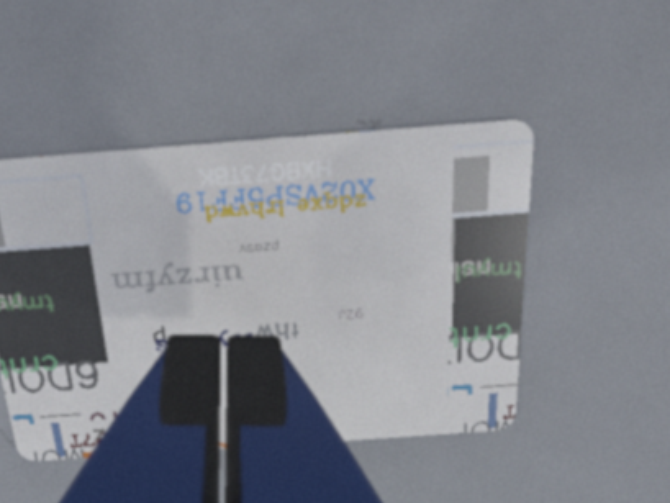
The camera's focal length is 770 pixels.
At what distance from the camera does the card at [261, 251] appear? The card at [261, 251] sits about 0.120 m away.
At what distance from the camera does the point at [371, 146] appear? The point at [371, 146] sits about 0.116 m away.
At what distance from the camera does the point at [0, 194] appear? The point at [0, 194] sits about 0.111 m away.
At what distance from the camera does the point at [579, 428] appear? The point at [579, 428] sits about 0.141 m away.
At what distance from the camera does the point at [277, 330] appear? The point at [277, 330] sits about 0.126 m away.
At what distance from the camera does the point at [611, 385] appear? The point at [611, 385] sits about 0.138 m away.
